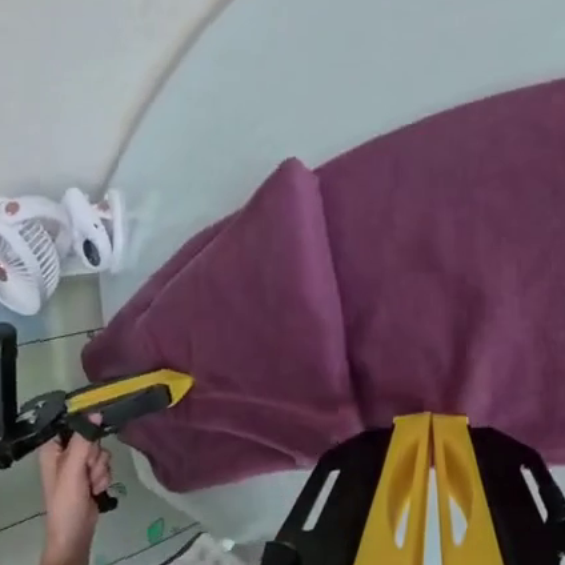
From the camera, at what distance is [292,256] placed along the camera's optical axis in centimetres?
23.4

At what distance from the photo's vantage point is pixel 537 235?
13.2 cm

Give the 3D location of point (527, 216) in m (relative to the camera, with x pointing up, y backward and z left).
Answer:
(0.035, -0.137, -0.098)

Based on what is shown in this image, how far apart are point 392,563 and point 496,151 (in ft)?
0.546

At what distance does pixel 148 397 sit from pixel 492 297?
0.333 metres

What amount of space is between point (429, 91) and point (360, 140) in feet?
0.171

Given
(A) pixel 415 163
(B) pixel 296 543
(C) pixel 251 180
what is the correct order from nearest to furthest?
(B) pixel 296 543, (A) pixel 415 163, (C) pixel 251 180

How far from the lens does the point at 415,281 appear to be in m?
0.179

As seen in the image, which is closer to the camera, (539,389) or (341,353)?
(539,389)

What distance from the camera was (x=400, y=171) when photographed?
7.51 inches

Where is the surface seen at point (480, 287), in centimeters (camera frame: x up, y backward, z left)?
(0.2, -14.8, -8.4)

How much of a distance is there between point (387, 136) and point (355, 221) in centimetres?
5.1

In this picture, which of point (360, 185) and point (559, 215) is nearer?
point (559, 215)

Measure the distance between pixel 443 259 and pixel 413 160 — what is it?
5.6 cm

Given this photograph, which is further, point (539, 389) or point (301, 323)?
point (301, 323)

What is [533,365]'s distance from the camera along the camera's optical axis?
0.126 m

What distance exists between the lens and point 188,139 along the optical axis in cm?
43.9

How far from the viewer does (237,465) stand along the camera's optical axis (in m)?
0.332

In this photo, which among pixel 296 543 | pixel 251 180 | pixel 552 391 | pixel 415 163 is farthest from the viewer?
pixel 251 180

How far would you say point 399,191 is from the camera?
0.191 m

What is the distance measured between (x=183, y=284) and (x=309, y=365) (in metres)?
0.179

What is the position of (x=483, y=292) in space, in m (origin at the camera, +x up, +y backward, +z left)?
(-0.001, -0.147, -0.085)

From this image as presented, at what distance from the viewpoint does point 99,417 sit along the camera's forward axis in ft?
1.144
